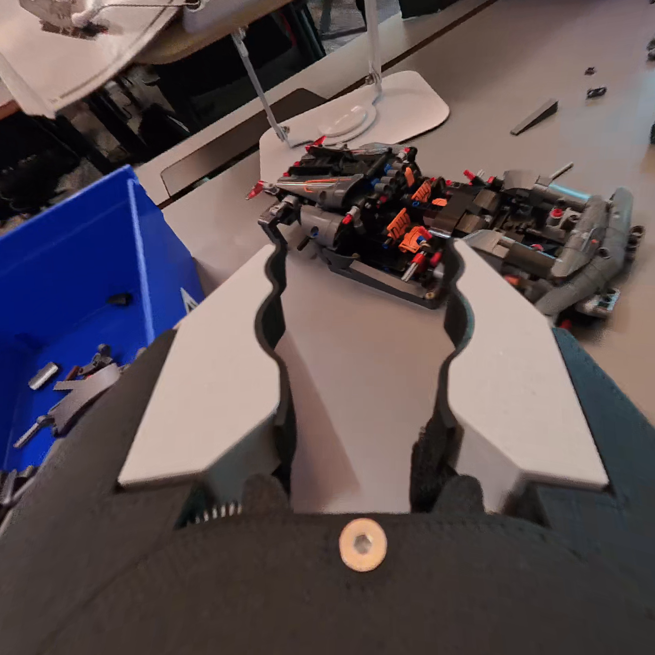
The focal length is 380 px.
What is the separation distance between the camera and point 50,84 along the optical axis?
29.8 cm

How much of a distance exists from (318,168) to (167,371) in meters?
0.25

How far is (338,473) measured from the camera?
0.746ft

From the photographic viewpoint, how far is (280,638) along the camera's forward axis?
47 mm

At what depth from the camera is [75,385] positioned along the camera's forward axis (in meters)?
0.34

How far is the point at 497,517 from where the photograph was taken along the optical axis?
0.05m

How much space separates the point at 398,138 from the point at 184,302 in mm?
274

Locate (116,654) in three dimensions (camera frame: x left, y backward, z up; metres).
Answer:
(0.022, -0.048, -0.034)

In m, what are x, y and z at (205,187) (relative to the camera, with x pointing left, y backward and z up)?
(0.156, -0.491, 0.184)

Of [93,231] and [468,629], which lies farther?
[93,231]

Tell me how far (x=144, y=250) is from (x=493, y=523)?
0.25 meters

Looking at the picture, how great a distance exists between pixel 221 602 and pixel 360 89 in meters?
0.56

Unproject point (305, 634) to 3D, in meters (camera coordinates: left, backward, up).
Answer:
(0.002, -0.047, -0.033)

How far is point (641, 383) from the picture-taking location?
185 millimetres

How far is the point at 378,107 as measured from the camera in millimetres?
434

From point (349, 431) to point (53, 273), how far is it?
0.32 meters

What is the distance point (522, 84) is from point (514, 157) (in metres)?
0.13

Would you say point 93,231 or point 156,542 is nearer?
point 156,542

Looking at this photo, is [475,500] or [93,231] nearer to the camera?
[475,500]

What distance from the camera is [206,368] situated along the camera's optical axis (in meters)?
0.09

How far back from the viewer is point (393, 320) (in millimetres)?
267
